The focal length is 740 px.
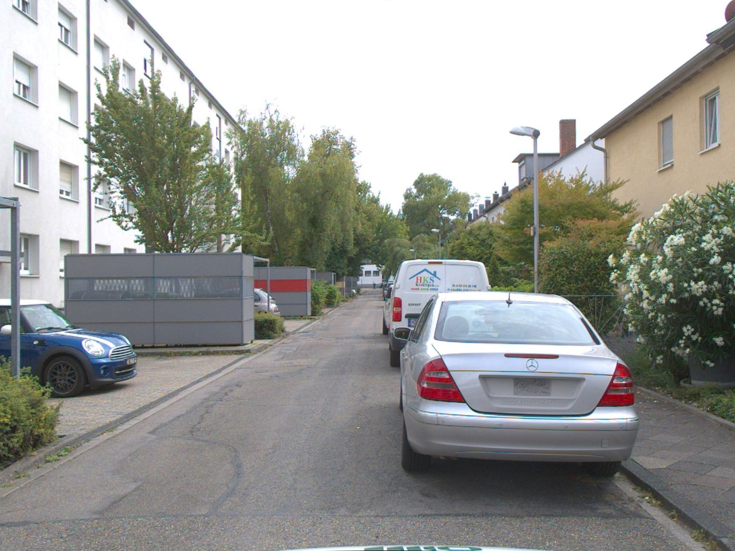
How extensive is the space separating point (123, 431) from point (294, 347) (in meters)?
11.0

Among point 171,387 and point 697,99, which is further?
point 697,99

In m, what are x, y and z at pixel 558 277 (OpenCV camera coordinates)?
(3.80, 0.03, 14.65)

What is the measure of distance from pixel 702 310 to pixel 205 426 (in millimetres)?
6067

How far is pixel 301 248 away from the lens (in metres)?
51.3

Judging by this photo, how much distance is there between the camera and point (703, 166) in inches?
653

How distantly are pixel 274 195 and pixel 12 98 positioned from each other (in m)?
26.9

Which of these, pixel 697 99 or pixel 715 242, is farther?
pixel 697 99

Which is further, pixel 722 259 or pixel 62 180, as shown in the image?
pixel 62 180

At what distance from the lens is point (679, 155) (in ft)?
60.5

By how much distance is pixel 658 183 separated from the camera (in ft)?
63.3

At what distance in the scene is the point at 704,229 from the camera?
365 inches

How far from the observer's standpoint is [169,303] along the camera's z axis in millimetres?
18904

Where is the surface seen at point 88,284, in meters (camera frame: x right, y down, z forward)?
(-7.06, 0.22, 18.96)

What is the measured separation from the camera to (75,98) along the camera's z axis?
29.4 m

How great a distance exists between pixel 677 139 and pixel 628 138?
367 centimetres

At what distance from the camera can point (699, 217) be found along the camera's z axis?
32.4 feet

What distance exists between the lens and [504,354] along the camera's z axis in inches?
207

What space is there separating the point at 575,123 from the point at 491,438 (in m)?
35.9

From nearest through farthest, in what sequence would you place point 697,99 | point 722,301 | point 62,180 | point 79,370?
point 722,301 < point 79,370 < point 697,99 < point 62,180

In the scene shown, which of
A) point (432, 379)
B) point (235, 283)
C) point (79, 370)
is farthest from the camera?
point (235, 283)

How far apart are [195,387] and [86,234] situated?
20181 mm

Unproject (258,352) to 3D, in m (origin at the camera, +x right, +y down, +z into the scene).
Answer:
(-2.66, 1.79, 18.17)
